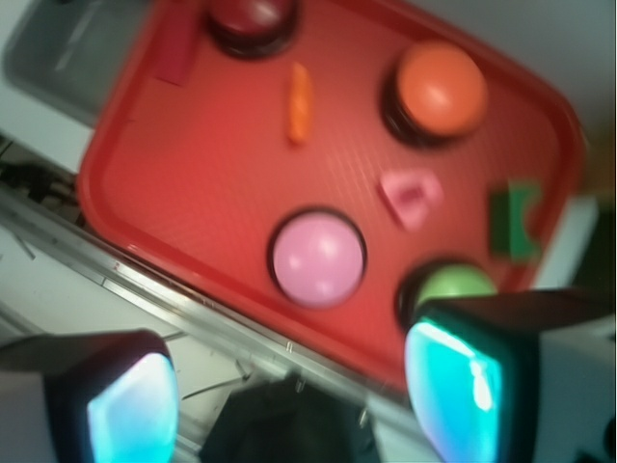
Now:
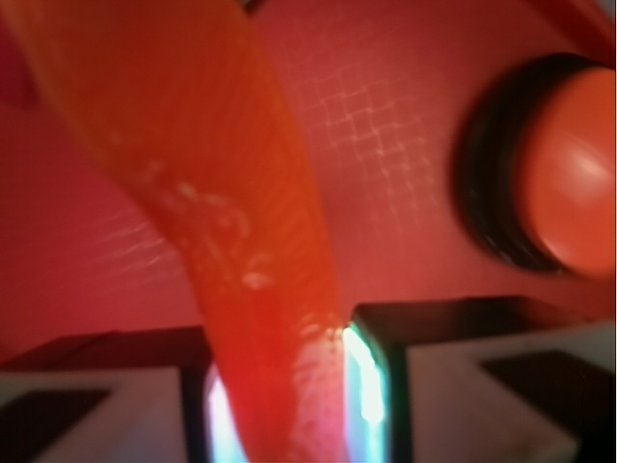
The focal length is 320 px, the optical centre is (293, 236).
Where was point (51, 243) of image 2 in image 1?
[186, 156]
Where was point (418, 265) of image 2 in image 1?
[382, 165]
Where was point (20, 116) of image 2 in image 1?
[181, 89]
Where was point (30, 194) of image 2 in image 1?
[179, 129]
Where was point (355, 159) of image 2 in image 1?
[347, 112]
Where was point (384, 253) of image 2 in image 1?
[364, 158]
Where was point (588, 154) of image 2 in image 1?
[443, 91]
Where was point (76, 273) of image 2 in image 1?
[198, 173]
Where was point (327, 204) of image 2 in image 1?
[335, 134]
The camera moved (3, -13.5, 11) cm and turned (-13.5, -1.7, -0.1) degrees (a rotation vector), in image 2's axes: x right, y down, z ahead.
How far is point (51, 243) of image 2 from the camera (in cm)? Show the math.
Same point in image 1: (186, 156)
Lens distortion: too large to triangulate
Depth by eye ≈ 14.3 cm
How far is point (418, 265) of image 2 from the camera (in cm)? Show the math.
Same point in image 1: (382, 165)
Lens distortion: small
Without the rotation = (382, 165) rotated by (13.5, 1.7, 0.1) degrees = (401, 79)
Disparity in y = 79 - 265 = -186 px
Pixels from centre = 79 - 236 = -157 px
Depth = (focal length × move down - pixels from centre × move ahead) / disparity = (320 × (-13.5) - (-157) × 11) / (-186) = (-4320 - (-1727)) / (-186) = -2593 / (-186) = 13.9 cm
